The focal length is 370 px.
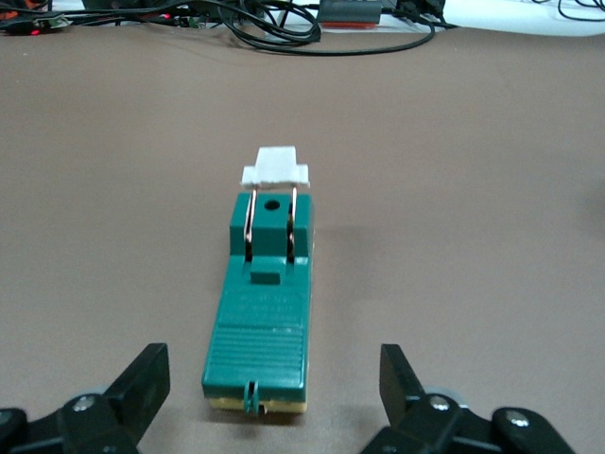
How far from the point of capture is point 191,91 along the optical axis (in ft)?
1.308

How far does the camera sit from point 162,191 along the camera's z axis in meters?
0.282

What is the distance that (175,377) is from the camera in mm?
181

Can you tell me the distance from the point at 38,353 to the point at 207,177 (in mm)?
160

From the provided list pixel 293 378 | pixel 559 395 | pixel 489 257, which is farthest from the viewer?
pixel 489 257

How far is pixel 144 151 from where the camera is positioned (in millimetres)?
319

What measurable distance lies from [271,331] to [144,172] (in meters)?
0.200

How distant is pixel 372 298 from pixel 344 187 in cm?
10.1

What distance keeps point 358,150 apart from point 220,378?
0.737 feet

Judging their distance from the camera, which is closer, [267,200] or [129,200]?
[267,200]

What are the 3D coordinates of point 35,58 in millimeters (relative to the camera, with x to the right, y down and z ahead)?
(-350, -224, 471)

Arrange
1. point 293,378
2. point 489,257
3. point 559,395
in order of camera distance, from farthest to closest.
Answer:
1. point 489,257
2. point 559,395
3. point 293,378

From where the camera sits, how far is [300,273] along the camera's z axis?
0.614ft

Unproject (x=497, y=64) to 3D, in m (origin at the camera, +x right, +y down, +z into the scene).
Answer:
(0.233, -0.201, 0.439)

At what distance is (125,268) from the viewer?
0.755ft

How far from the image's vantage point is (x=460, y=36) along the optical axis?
0.507 metres

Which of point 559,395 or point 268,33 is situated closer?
point 559,395

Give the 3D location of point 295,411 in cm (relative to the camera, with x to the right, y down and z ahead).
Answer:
(-0.4, 8.2, 16.5)

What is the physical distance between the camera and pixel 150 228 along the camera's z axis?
254mm

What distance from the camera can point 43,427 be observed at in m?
0.102

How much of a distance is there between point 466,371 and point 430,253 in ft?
0.252

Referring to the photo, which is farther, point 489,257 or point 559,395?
point 489,257

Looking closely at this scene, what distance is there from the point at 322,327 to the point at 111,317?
0.119 metres
